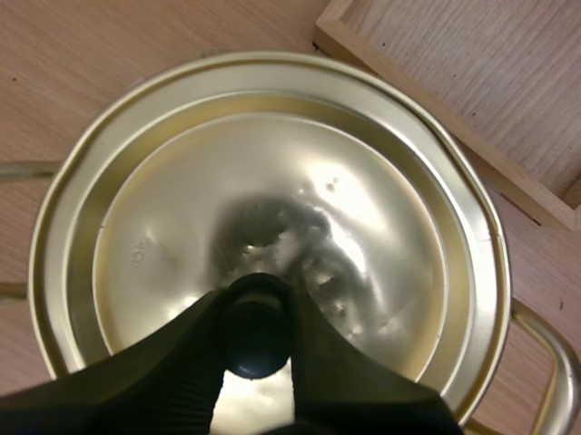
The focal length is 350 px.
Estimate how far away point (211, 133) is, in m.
0.12
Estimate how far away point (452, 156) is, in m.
0.12
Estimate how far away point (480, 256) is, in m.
0.12
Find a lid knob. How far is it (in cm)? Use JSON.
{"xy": [259, 338], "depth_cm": 10.4}
